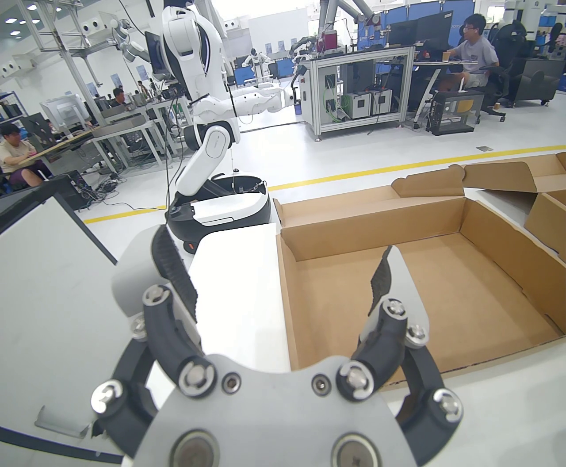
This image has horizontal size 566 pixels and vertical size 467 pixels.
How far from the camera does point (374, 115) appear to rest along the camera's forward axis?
2.82m

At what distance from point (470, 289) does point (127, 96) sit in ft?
17.89

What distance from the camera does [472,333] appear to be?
23.2cm

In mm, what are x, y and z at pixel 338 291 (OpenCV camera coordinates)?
(93, 82, 312)

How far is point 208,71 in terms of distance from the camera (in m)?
0.95

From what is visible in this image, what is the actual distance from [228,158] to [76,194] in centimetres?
199.8

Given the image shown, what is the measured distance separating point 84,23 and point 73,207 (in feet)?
10.17

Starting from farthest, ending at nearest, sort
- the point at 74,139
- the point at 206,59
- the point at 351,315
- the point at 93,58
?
1. the point at 93,58
2. the point at 74,139
3. the point at 206,59
4. the point at 351,315

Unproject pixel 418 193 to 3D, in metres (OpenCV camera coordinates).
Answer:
(0.321, -0.095, 0.463)

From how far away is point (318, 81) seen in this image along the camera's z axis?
2502 millimetres

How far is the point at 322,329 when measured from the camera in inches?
10.70

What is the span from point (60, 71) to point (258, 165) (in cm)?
421.1

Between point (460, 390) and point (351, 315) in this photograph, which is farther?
point (351, 315)

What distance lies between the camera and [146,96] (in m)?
3.43

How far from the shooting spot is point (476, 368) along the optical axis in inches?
8.04

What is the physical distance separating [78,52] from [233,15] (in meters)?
2.89

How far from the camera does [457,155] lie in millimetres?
2011

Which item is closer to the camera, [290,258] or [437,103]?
[290,258]

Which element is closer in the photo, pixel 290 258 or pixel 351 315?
pixel 351 315

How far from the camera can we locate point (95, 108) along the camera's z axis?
3090 mm

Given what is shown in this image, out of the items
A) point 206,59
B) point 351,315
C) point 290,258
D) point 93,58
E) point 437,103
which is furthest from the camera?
point 93,58

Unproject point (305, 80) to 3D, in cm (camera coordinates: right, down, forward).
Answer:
(39.6, -203.4, 269.0)

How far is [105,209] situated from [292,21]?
4.76 m
